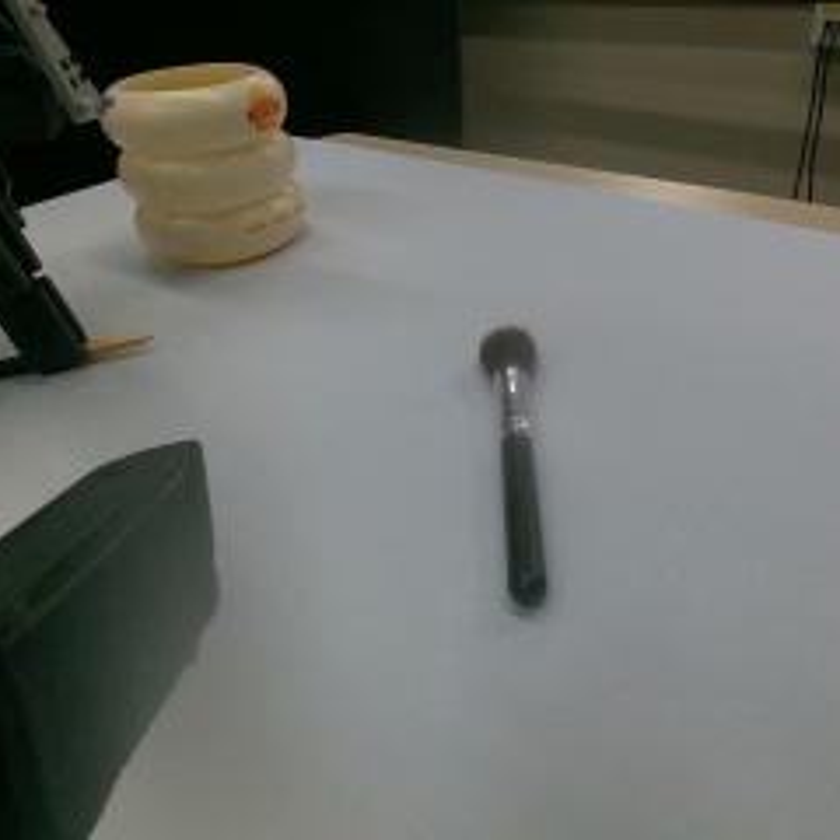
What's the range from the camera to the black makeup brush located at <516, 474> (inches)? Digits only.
10

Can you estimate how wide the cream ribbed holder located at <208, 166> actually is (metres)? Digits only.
0.10

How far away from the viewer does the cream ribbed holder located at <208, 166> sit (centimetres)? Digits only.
42

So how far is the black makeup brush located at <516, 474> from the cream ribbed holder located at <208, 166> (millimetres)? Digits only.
277

